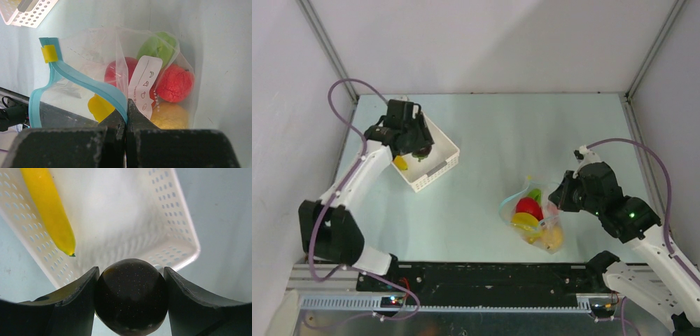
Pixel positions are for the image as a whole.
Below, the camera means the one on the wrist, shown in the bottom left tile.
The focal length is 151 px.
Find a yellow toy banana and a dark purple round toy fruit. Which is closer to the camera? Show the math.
Yellow toy banana: pixel (50, 210), depth ~ 21.0 cm
Dark purple round toy fruit: pixel (132, 295), depth ~ 10.9 cm
Comparison: 10.9 < 21.0
Closer: dark purple round toy fruit
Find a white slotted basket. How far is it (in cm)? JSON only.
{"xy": [176, 231], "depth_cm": 26.9}
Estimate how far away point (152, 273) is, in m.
0.123
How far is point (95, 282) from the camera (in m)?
0.120
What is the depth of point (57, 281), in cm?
19.7
